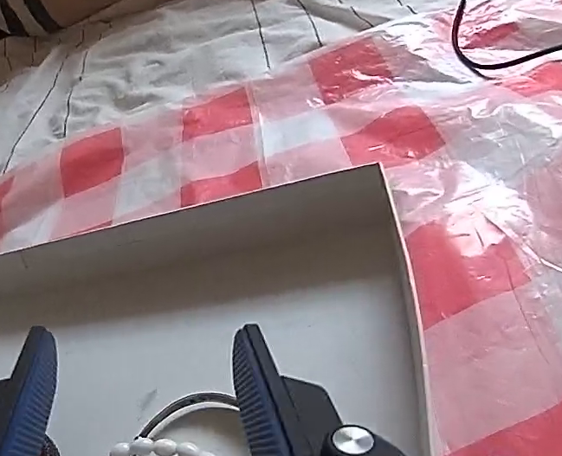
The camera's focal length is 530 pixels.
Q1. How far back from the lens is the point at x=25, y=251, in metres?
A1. About 0.295 metres.

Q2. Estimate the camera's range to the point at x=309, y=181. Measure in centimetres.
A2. I'd say 25.8 centimetres.

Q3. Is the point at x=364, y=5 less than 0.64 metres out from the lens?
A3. yes

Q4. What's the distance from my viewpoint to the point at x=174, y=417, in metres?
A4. Approximately 0.222 metres.

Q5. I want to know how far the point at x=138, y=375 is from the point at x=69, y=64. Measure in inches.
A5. About 22.3 inches apart.

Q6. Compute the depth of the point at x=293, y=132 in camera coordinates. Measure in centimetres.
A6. Estimated at 36.7 centimetres.

